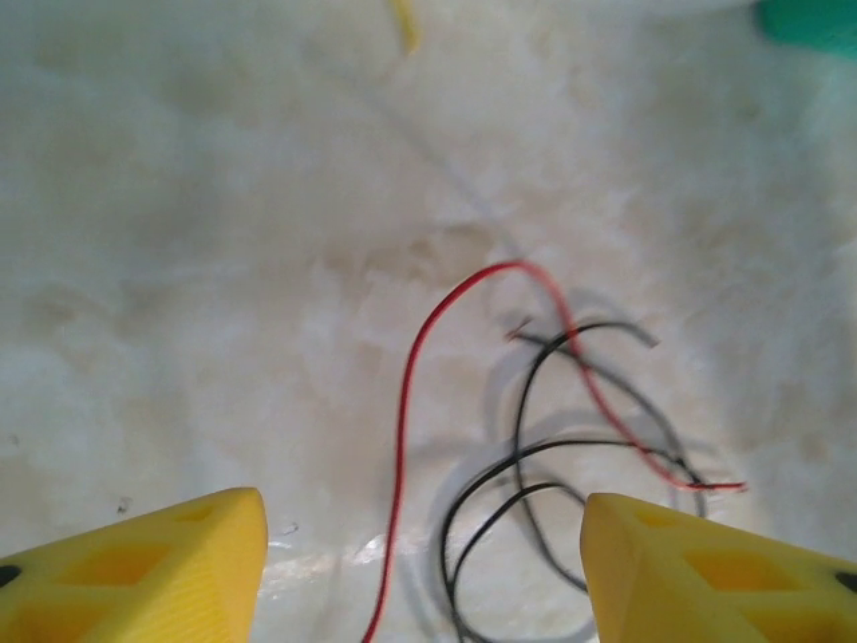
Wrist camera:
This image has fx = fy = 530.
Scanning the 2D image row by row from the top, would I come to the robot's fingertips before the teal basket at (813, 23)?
No.

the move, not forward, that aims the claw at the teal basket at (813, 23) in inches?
Just 8.3 in to the right and 3.7 in up.

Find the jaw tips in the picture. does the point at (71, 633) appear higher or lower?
In the picture, the point at (71, 633) appears lower than the jaw tips.

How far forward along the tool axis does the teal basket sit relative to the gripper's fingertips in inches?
Approximately 10.2 in.

